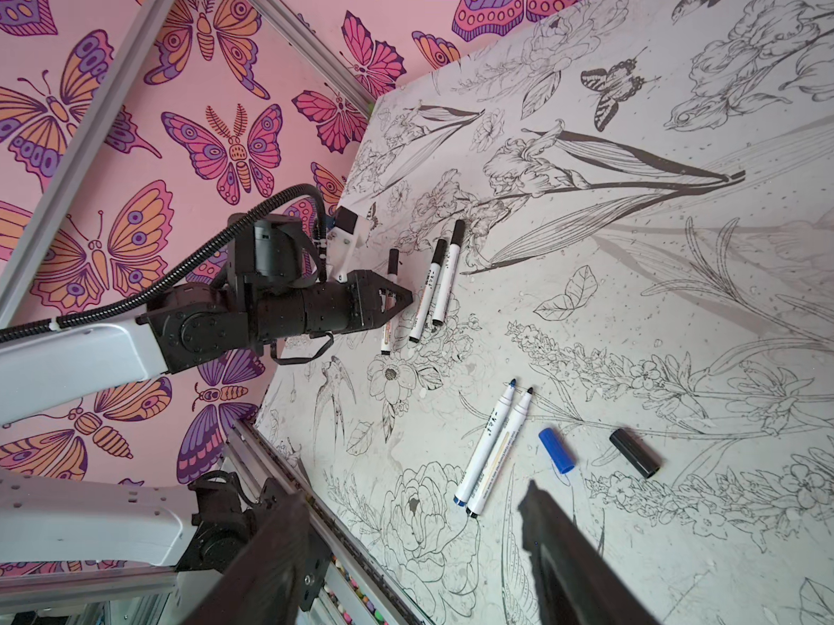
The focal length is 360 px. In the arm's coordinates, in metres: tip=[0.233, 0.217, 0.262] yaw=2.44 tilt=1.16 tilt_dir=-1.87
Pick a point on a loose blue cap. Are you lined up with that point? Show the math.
Loose blue cap: at (557, 449)
Where the gripper would land, going straight down: (646, 524)
Error right in the image ≈ -0.049 m
Error up in the image ≈ 0.052 m
Image right, in the arm's axes = (cos(yaw), sin(yaw)) = (cos(2.44), sin(2.44)) = (-0.764, 0.645)
Image up, in the arm's axes = (-sin(yaw), cos(yaw)) = (-0.645, -0.764)
Move = error right · image right + error up · image up = -0.049 · (-0.764, 0.645) + 0.052 · (-0.645, -0.764) = (0.004, -0.071) m
Goal = tip + move = (0.233, 0.217) + (0.004, -0.071) = (0.237, 0.146) m
Length of the move = √(0.004² + (-0.071)²) = 0.071 m
Lined up (within 0.02 m)? 0.071 ≥ 0.02, so no
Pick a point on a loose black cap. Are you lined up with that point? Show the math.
Loose black cap: at (633, 452)
Where the gripper would land, going straight down: (646, 524)
Error right in the image ≈ 0.007 m (measured parallel to the ground, though from here the point appears left of the landing spot)
Error up in the image ≈ 0.043 m
Image right, in the arm's axes = (cos(yaw), sin(yaw)) = (cos(2.44), sin(2.44)) = (-0.764, 0.645)
Image up, in the arm's axes = (-sin(yaw), cos(yaw)) = (-0.645, -0.764)
Move = error right · image right + error up · image up = 0.007 · (-0.764, 0.645) + 0.043 · (-0.645, -0.764) = (-0.033, -0.028) m
Goal = tip + move = (0.233, 0.217) + (-0.033, -0.028) = (0.200, 0.189) m
Length of the move = √((-0.033)² + (-0.028)²) = 0.043 m
Lined up (within 0.02 m)? 0.043 ≥ 0.02, so no
